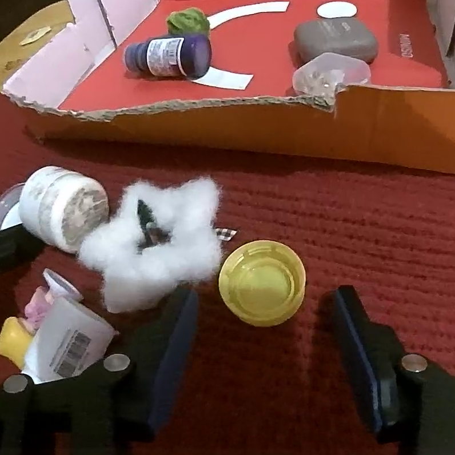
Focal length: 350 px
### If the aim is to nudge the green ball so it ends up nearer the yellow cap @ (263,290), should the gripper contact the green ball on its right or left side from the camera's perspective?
left

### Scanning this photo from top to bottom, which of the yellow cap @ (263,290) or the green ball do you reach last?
the yellow cap

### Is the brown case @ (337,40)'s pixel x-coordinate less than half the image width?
no

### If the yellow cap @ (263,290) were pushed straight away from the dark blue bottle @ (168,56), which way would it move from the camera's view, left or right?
right

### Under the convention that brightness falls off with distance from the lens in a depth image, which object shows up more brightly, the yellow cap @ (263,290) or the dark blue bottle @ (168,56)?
the yellow cap

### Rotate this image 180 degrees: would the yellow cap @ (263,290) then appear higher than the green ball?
yes

